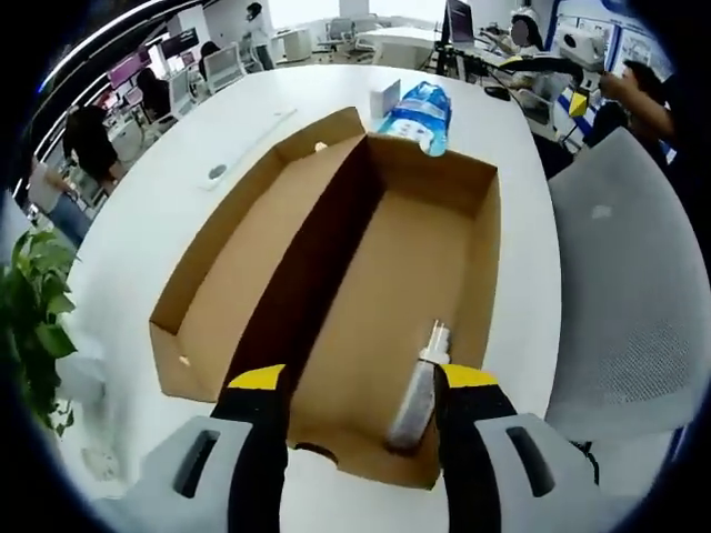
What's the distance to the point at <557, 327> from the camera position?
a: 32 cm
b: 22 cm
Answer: b
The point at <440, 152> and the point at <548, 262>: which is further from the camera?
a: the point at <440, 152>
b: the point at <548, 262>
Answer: a
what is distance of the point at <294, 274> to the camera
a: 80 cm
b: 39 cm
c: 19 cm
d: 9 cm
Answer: c
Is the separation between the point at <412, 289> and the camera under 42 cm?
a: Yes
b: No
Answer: a
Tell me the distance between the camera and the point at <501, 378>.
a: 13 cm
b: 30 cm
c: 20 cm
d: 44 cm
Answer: c
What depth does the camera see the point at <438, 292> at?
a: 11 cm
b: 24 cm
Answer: b
